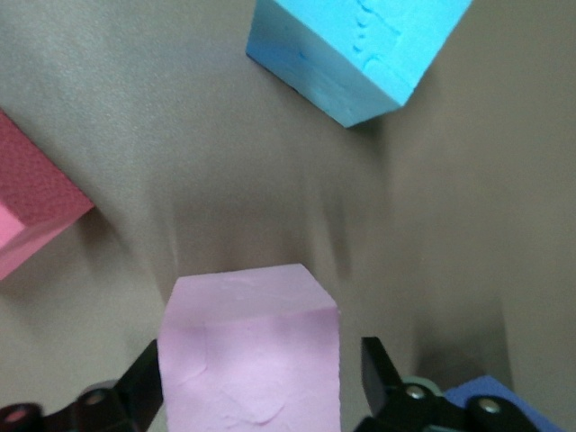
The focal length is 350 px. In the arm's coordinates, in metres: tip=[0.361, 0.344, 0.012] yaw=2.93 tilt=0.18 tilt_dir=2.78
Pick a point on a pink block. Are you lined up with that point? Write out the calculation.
Pink block: pixel (248, 348)
Where the gripper would land: (267, 344)
Offset right in the picture ~ -0.011 m
Offset up in the picture ~ 0.022 m
Picture right, in the arm's axes = (cos(yaw), sin(yaw)) = (cos(2.93), sin(2.93)) = (-0.978, 0.210)
Picture up, in the arm's axes = (-sin(yaw), cos(yaw)) = (-0.210, -0.978)
Move = offset right * picture right + offset up * picture up = -0.011 * (-0.978, 0.210) + 0.022 * (-0.210, -0.978) = (0.006, -0.024) m
Target = tip + move = (0.361, 0.344) + (0.006, -0.024) = (0.367, 0.320) m
Length of the move = sqrt(0.006**2 + (-0.024)**2) = 0.025 m
Lined up (within 0.02 m)? 0.025 >= 0.02, so no
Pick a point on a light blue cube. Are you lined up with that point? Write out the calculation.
Light blue cube: pixel (355, 56)
Where the gripper would land: (267, 344)
Offset right in the picture ~ 0.027 m
Offset up in the picture ~ 0.119 m
Picture right, in the arm's axes = (cos(yaw), sin(yaw)) = (cos(2.93), sin(2.93)) = (-0.978, 0.210)
Picture up, in the arm's axes = (-sin(yaw), cos(yaw)) = (-0.210, -0.978)
Move = offset right * picture right + offset up * picture up = 0.027 * (-0.978, 0.210) + 0.119 * (-0.210, -0.978) = (-0.051, -0.111) m
Target = tip + move = (0.361, 0.344) + (-0.051, -0.111) = (0.310, 0.233) m
Length of the move = sqrt((-0.051)**2 + (-0.111)**2) = 0.122 m
Lined up (within 0.02 m)? 0.122 >= 0.02, so no
